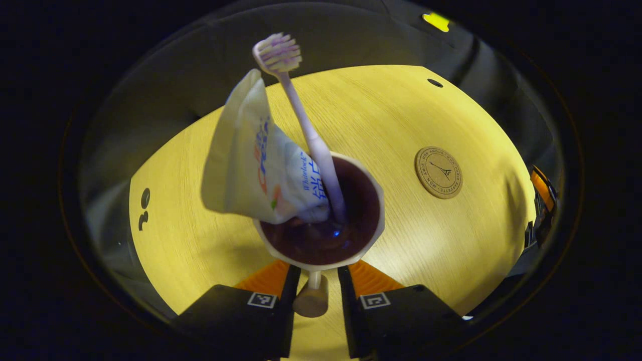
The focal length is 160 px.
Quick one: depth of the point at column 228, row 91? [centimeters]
22.3 centimetres
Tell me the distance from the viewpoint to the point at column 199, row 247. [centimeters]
16.7 centimetres
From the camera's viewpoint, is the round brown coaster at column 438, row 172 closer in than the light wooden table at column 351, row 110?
yep
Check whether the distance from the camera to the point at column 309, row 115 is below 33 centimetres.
yep
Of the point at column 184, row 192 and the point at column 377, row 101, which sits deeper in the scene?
the point at column 377, row 101
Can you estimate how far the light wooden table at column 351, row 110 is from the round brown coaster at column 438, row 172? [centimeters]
17.9 centimetres
